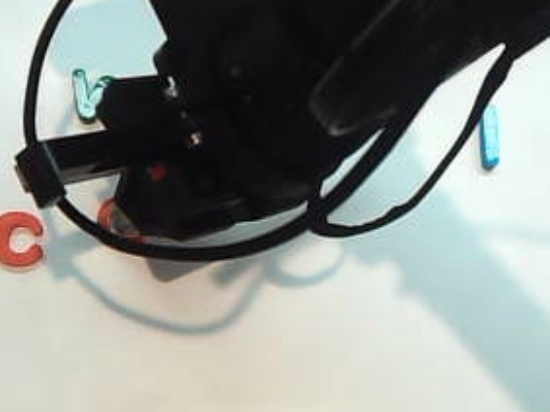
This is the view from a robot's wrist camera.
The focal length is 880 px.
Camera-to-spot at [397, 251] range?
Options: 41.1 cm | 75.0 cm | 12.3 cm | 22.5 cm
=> 41.1 cm
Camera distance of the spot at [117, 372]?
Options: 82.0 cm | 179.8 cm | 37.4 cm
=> 37.4 cm
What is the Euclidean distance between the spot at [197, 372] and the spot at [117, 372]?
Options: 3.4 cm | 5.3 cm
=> 3.4 cm
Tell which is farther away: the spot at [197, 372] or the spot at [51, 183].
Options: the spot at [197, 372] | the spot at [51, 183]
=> the spot at [197, 372]
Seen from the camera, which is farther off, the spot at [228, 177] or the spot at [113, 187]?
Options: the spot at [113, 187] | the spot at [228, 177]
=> the spot at [113, 187]
